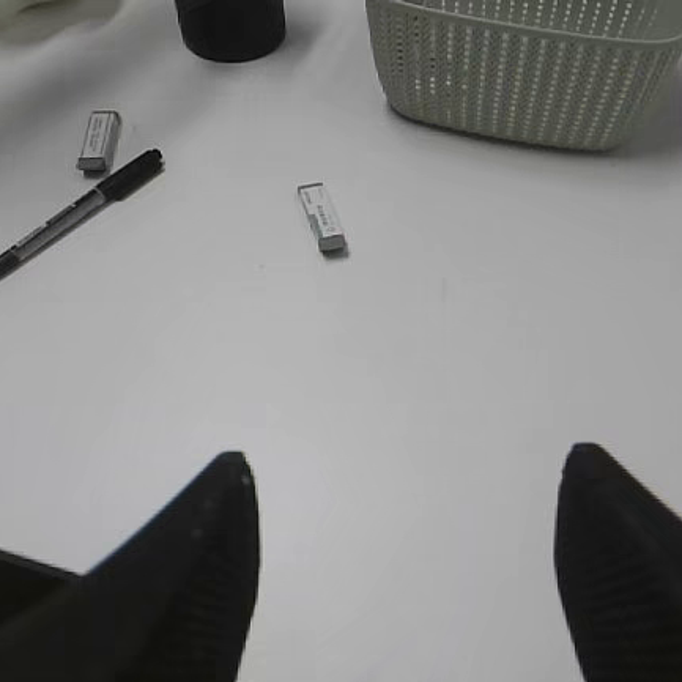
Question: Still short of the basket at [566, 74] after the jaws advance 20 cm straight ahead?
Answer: Yes.

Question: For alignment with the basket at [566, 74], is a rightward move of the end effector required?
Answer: Yes.

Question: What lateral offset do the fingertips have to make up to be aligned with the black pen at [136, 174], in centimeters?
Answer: 16.3 cm left.

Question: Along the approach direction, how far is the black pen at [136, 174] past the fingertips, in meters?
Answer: About 0.386 m.

